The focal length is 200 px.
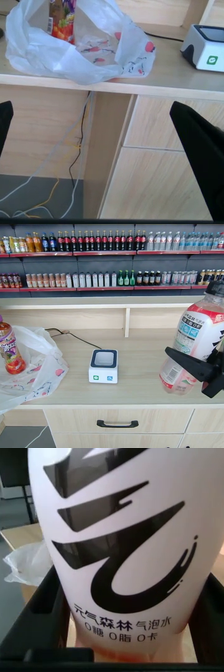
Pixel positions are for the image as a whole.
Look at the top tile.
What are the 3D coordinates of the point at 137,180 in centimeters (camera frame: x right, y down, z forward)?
(6.2, 17.2, 52.9)

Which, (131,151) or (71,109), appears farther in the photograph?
(71,109)

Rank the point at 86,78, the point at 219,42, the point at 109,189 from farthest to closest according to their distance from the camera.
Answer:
the point at 109,189
the point at 219,42
the point at 86,78

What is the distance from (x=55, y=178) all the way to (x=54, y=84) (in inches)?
40.37

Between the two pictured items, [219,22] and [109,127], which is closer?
[109,127]

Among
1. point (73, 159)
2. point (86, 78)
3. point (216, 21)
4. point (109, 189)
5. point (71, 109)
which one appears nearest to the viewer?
point (86, 78)

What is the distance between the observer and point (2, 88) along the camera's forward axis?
84.5cm

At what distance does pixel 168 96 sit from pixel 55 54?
0.715ft

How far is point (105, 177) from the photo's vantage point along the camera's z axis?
56.2 cm

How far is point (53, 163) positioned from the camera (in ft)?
3.772

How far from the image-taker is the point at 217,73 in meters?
0.469

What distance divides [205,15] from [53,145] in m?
0.853

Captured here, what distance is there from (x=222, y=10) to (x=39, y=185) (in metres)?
1.184

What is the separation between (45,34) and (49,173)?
1097 millimetres

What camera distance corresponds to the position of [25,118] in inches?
37.32

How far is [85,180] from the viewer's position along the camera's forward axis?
41.67 inches

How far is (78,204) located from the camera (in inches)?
44.52

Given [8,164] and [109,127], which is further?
[8,164]

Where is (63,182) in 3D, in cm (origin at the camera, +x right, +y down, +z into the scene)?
(-28.9, 42.6, 119.8)

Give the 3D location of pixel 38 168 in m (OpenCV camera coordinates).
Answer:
(-0.436, 0.339, 1.174)

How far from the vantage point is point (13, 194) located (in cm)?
109.2

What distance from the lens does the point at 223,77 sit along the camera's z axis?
457mm

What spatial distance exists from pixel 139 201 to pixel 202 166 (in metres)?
0.530
